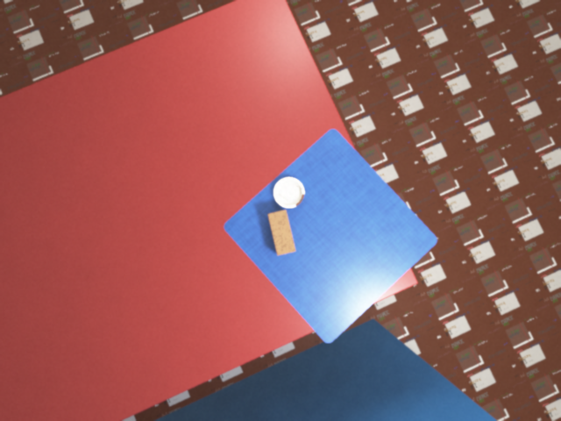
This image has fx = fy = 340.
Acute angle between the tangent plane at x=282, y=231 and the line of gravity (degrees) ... 90°
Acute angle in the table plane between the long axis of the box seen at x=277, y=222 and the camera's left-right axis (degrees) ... 77°
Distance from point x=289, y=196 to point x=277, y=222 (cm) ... 6.5 cm
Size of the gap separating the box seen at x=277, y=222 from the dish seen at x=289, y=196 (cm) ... 0.5 cm
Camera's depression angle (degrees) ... 85°
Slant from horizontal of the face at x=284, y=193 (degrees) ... 0°
